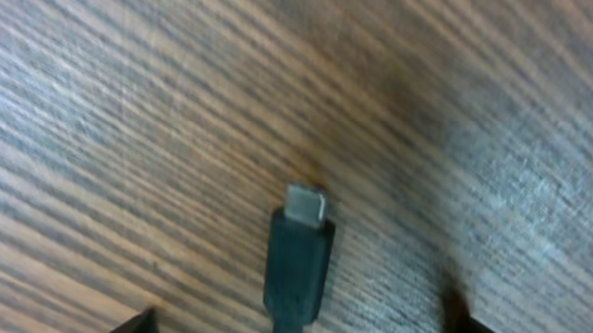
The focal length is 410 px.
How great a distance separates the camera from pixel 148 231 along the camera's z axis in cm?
8.2

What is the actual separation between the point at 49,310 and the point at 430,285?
0.09 m

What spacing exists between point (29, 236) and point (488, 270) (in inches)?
3.75

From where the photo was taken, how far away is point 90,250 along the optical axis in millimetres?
85

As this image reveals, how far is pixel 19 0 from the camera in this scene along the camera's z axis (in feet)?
0.21

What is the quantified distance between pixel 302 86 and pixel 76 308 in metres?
0.07

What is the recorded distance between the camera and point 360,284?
8.6 centimetres

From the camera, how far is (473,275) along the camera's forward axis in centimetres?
8.4

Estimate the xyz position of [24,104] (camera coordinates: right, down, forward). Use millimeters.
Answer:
(-47, -11, 72)

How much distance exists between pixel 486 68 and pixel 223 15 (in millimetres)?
43

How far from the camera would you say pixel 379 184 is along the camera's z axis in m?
0.08

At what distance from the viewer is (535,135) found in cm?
7.1

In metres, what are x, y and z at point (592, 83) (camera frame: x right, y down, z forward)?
(0.049, -0.014, 0.067)

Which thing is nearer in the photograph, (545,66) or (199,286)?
(545,66)

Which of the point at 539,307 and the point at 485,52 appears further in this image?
the point at 539,307

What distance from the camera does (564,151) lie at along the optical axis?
0.07 metres

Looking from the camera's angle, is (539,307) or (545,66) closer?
(545,66)

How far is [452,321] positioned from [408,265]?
0.02 m

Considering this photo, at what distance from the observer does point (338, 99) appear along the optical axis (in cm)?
7.0

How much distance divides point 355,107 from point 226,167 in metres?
0.03

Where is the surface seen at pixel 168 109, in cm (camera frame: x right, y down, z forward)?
(-2.2, -1.0, 7.1)
